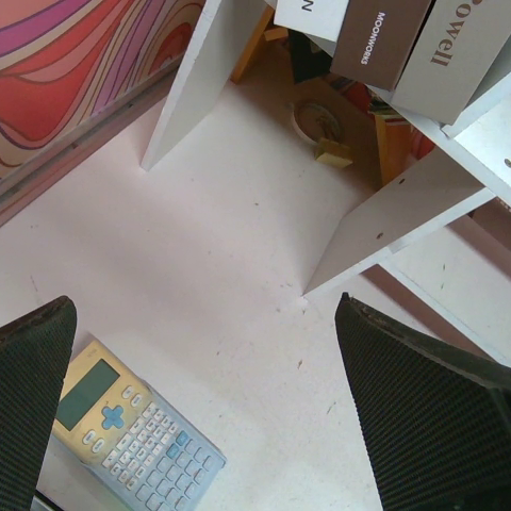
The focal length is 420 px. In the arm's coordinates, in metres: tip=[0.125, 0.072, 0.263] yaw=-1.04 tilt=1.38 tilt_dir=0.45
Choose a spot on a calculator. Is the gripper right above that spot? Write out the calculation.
Calculator: at (130, 437)
Spot straight below the gripper: (95, 401)
Gap right in the image ~ 0.032 m
Gap up in the image ~ -0.027 m
Image right, in the arm's axes = (cos(yaw), sin(yaw)) = (cos(-1.04), sin(-1.04)) = (0.506, -0.862)
Image up, in the arm's axes = (-sin(yaw), cos(yaw)) = (0.862, 0.506)
Move = gap right * image right + gap up * image up = 0.032 * (0.506, -0.862) + (-0.027) * (0.862, 0.506) = (-0.007, -0.041) m
New position = tip + move = (0.125, 0.072) + (-0.007, -0.041) = (0.118, 0.031) m
Distance to move = sqrt((-0.007)**2 + (-0.041)**2) = 0.042 m
Lined up (within 0.02 m)? 0.042 >= 0.02, so no
